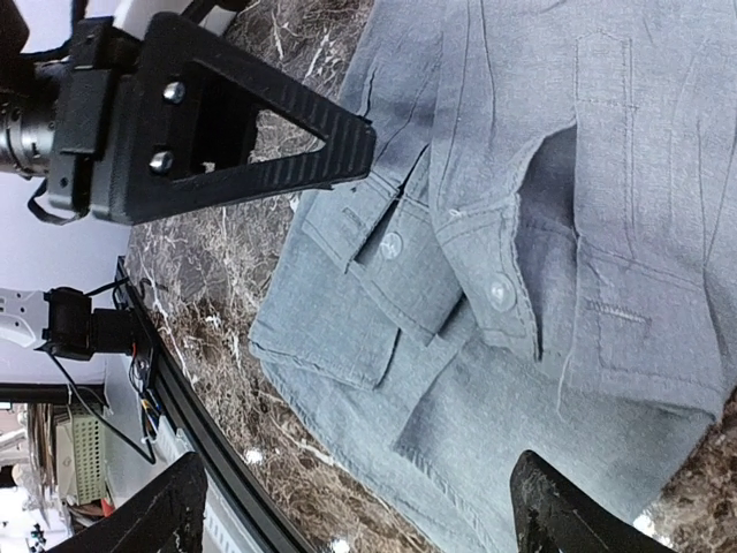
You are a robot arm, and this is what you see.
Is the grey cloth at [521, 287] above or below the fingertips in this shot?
Above.

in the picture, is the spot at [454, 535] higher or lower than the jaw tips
Lower.

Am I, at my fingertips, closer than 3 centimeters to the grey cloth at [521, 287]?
No.

